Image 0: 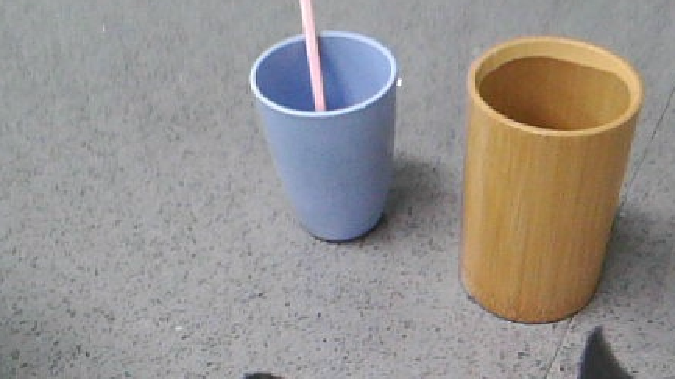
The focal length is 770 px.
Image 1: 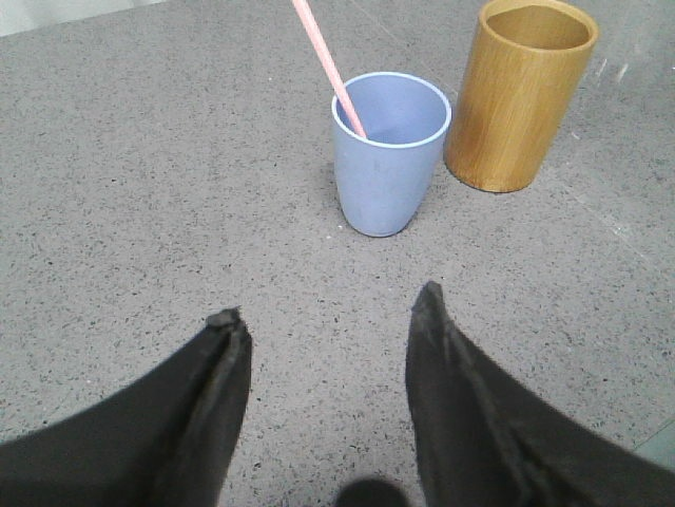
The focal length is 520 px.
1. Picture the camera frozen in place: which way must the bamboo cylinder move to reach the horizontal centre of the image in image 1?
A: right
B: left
B
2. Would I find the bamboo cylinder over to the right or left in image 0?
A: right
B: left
A
